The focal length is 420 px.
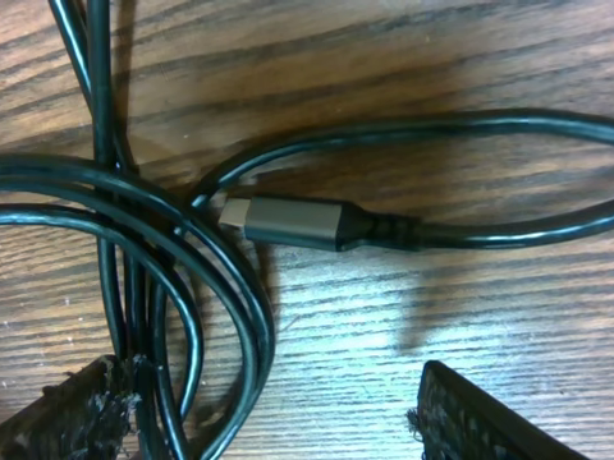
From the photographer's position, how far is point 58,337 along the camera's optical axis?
0.393 ft

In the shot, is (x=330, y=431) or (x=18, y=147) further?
(x=330, y=431)

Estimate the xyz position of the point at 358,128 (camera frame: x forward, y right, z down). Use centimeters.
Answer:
(8.6, 1.1, -2.1)

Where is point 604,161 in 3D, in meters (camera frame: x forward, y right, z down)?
(0.086, 0.059, -0.014)

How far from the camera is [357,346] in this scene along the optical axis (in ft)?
0.363

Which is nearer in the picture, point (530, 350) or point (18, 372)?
point (530, 350)

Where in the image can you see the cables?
(129, 192)

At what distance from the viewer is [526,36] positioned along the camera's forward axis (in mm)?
78

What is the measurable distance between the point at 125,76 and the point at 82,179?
0.083 feet

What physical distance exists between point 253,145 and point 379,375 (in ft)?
0.228

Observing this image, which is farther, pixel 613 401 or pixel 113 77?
pixel 613 401

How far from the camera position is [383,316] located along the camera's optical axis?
106 millimetres

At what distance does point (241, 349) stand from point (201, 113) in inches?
2.53

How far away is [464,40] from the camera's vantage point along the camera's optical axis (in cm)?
7.9

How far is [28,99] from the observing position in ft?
0.299

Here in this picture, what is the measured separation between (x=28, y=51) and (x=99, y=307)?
0.220ft

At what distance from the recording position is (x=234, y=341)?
114 mm

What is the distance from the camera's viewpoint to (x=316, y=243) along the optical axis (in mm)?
90
